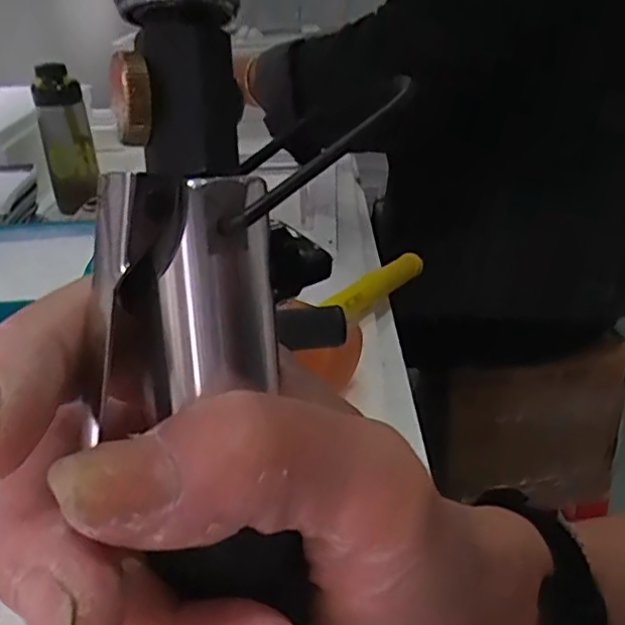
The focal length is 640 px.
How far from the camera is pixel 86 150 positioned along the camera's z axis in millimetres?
1026

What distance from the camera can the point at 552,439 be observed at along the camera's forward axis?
0.990 m

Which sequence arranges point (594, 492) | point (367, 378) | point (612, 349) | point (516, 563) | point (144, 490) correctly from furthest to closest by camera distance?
point (594, 492) > point (612, 349) > point (367, 378) > point (516, 563) > point (144, 490)

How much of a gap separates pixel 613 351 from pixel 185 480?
3.138 feet

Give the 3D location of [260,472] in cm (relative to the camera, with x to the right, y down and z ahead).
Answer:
(-0.9, 2.7, 10.7)

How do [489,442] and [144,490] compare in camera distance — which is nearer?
[144,490]

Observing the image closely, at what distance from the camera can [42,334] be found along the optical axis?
116mm

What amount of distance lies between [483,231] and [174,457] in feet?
3.090

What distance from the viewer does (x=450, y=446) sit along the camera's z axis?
1.022 metres

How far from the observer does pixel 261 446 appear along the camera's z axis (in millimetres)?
107

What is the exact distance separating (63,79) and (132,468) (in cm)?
99.5

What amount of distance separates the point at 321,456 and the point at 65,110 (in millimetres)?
1011

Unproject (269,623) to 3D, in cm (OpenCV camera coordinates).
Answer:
(-0.8, 5.9, 12.2)

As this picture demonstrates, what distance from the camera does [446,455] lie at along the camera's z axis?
1036 mm

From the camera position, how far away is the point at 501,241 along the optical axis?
1.004 meters

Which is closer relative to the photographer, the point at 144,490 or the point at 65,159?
the point at 144,490

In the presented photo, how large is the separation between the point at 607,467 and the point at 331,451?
3.414ft

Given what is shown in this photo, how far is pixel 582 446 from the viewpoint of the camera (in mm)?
1003

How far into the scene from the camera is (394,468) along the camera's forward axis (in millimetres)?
125

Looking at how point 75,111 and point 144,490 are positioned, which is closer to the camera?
point 144,490

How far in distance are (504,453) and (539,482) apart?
92 millimetres

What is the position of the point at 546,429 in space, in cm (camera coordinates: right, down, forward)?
(36.2, 18.1, 98.3)

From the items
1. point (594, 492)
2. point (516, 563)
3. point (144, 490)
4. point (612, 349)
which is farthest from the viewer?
point (594, 492)
